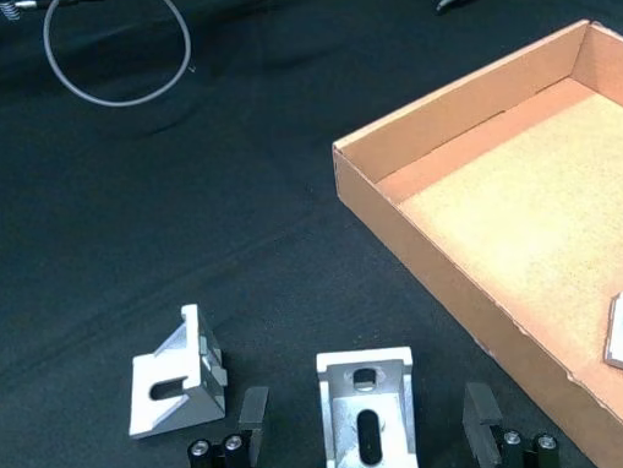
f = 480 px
quick check: the surface at column 252, row 135 or the angle iron @ column 366, row 434 closer to cam? Format: JSON
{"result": "angle iron @ column 366, row 434"}

quick check: the surface at column 207, row 404 or the surface at column 76, row 342 closer to cam? Format: JSON
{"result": "surface at column 207, row 404"}

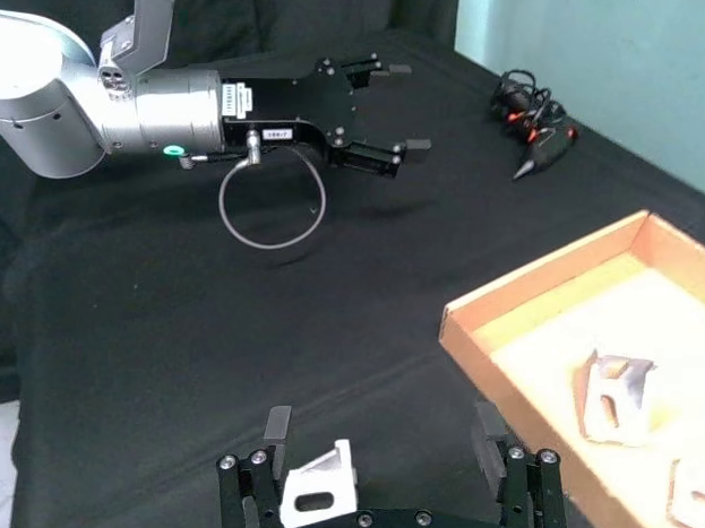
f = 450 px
quick check: the box @ column 532, row 319 or the surface at column 286, row 248 closer to cam? Format: JSON
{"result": "box @ column 532, row 319"}

quick check: the surface at column 220, row 217 or the surface at column 441, row 502 closer to cam? Format: JSON
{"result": "surface at column 441, row 502"}

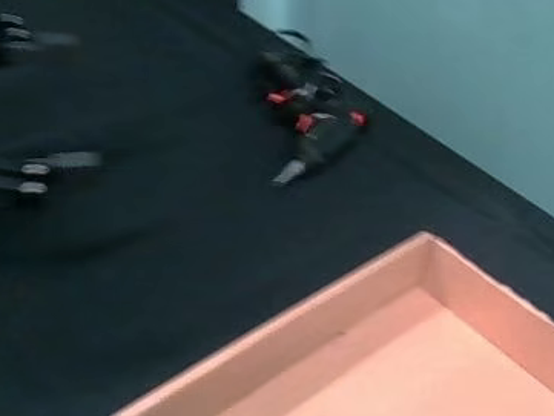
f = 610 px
quick check: the surface at column 244, row 211 or the surface at column 102, row 88 closer to cam? Format: JSON
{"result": "surface at column 244, row 211"}

quick check: the surface at column 390, row 234 or the surface at column 98, row 395 closer to cam? Format: JSON
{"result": "surface at column 98, row 395"}

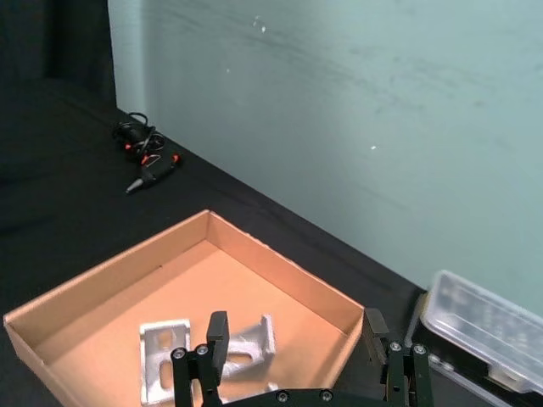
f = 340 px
quick check: the surface at column 505, row 87 or the surface at column 383, row 301 closer to cam? Format: JSON
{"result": "surface at column 383, row 301"}

quick check: the surface at column 290, row 197 or the surface at column 286, row 285 closer to cam? Format: JSON
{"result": "surface at column 286, row 285"}

